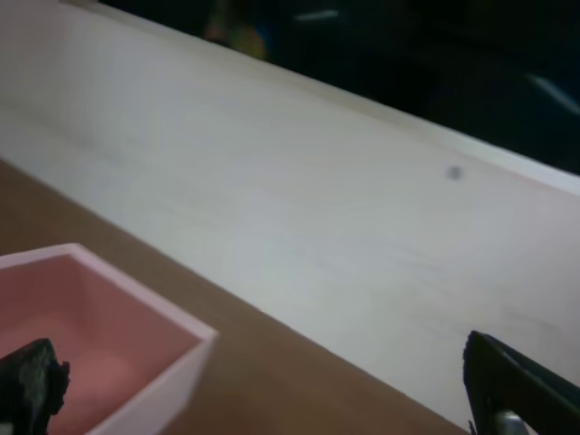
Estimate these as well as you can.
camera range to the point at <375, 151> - 61.6 centimetres
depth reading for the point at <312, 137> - 63.9 centimetres
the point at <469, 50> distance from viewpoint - 62.2 centimetres
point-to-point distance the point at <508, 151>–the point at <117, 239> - 64.4 centimetres
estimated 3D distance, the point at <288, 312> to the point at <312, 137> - 29.4 centimetres
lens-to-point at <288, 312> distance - 66.8 centimetres
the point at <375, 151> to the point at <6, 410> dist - 59.3 centimetres
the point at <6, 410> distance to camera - 6.9 centimetres
